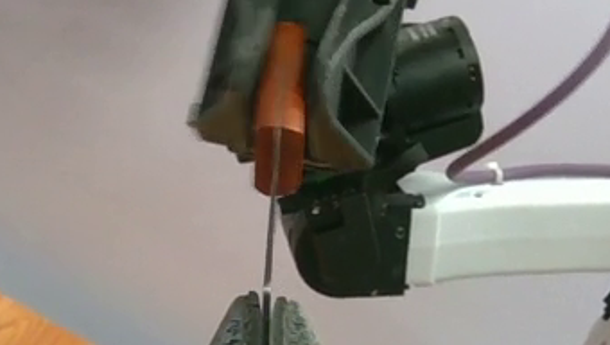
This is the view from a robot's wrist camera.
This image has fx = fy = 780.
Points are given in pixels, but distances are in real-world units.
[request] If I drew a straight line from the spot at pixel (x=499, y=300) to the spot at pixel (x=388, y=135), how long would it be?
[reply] 488 mm
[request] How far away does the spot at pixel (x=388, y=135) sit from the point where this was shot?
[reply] 412 mm
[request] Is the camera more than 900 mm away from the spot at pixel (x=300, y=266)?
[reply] No
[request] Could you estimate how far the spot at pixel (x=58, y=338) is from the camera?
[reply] 780 mm
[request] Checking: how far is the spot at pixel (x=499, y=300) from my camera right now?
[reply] 842 mm
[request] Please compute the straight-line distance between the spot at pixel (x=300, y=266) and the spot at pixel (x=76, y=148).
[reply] 460 mm
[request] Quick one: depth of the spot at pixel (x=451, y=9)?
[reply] 761 mm
